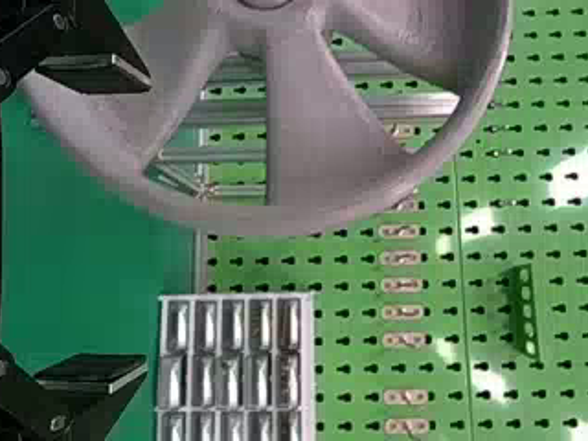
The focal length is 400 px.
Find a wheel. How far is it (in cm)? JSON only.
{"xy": [344, 173], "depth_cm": 22.9}
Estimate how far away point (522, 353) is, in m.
0.703
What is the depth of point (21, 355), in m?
0.347
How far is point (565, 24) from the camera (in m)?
0.797
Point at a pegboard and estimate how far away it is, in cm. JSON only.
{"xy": [574, 197], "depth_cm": 74.6}
